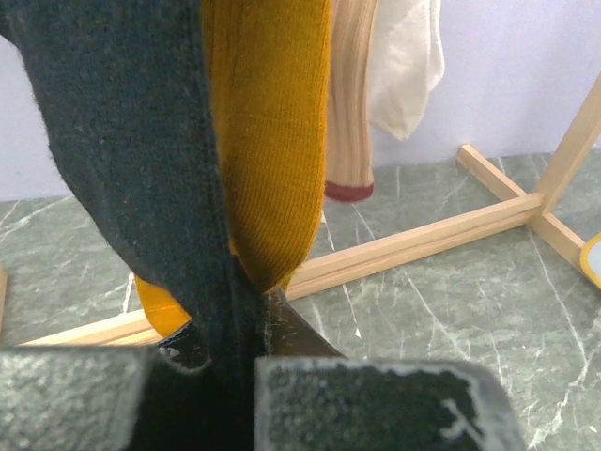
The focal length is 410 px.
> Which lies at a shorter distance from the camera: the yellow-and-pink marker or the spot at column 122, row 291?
yellow-and-pink marker not visible
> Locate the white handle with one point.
not in this picture
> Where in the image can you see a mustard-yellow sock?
column 268, row 141
